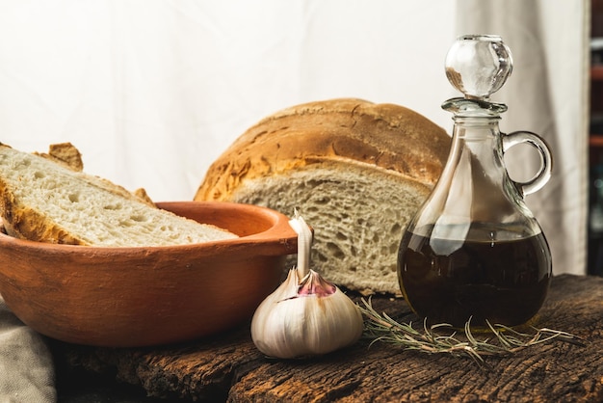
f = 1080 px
Of the two, the rosemary sprig and the round bread loaf located at (337,179), the one nearest the camera is the rosemary sprig.
The maximum extent of the glass oil cruet is roughly 16.7 cm.
The glass oil cruet appears at a camera distance of 61.7 cm.
